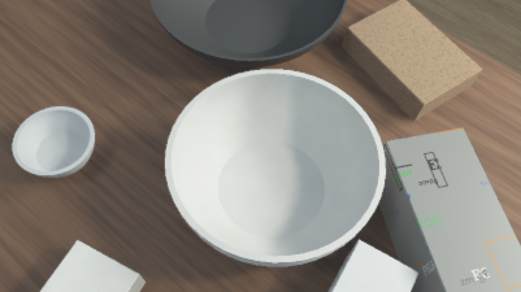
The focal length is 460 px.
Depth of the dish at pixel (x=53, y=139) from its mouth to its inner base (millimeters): 18
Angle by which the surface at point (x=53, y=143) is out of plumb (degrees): 90
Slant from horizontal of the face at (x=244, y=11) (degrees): 0
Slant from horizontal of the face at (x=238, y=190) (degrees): 0
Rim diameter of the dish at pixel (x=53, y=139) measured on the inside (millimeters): 56
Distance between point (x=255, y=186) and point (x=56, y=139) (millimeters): 169
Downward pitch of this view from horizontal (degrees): 59
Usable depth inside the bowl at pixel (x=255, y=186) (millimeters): 50
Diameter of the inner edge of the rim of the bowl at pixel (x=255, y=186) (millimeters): 143
